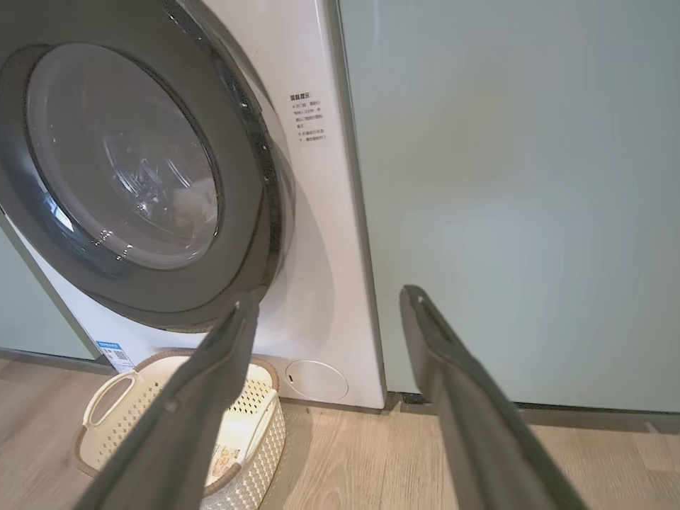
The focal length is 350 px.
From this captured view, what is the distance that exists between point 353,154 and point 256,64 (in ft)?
0.422

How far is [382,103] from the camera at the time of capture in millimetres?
331

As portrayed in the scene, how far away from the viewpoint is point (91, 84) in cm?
40.6

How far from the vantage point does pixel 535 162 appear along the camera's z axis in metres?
0.333

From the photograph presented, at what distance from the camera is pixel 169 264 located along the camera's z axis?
51.7cm

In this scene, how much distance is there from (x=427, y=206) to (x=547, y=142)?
0.408 feet

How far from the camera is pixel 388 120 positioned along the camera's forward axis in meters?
0.338

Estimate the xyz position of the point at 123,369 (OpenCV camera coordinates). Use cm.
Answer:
(-48.0, 25.4, 74.5)

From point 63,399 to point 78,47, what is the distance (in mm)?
811

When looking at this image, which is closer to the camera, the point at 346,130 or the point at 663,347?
the point at 346,130

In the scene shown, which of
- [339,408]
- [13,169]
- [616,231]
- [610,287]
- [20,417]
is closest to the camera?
[616,231]

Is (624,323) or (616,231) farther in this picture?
(624,323)

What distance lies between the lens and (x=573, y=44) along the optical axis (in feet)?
0.911

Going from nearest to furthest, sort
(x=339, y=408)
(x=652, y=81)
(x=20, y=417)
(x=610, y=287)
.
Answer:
1. (x=652, y=81)
2. (x=610, y=287)
3. (x=339, y=408)
4. (x=20, y=417)

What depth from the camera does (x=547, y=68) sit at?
291 millimetres

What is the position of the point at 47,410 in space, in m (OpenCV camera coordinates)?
(-0.690, 0.367, 0.772)

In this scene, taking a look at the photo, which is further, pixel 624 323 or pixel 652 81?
pixel 624 323

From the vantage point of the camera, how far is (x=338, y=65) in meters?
0.322

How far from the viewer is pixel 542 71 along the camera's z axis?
0.960ft

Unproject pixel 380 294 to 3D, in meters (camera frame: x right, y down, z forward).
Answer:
(0.052, 0.052, 0.458)

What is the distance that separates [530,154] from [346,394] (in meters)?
0.460

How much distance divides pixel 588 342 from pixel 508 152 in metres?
0.276

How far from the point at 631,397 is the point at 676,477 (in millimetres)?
142
